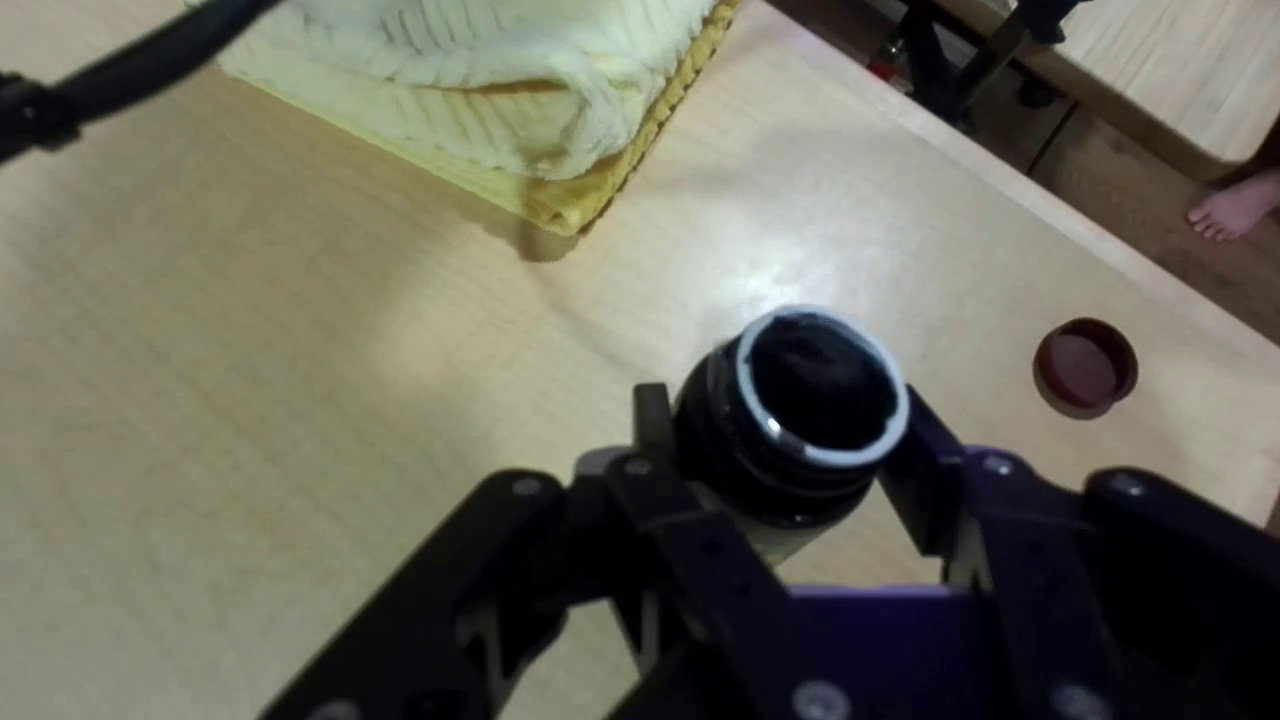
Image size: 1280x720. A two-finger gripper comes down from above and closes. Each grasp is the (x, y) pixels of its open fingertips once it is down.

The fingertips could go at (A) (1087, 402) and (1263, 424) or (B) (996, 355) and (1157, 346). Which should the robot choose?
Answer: B

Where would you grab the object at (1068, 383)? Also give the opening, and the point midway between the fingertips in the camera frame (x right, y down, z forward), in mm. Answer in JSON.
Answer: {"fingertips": [[1047, 305], [1118, 429]], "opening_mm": 63, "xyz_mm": [198, 2, 332]}

